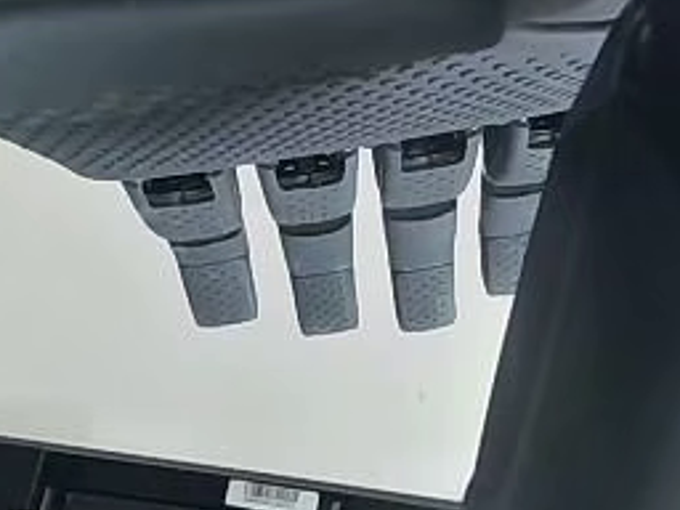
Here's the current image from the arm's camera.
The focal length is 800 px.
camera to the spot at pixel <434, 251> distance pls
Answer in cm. 16.2 centimeters
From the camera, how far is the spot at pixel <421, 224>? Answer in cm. 15.6 centimeters
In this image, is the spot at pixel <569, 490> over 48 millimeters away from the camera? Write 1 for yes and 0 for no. 1
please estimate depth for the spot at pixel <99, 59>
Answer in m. 0.065 meters
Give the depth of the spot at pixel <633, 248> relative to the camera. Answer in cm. 5.9 centimeters
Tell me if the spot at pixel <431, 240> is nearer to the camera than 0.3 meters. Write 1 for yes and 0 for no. 1
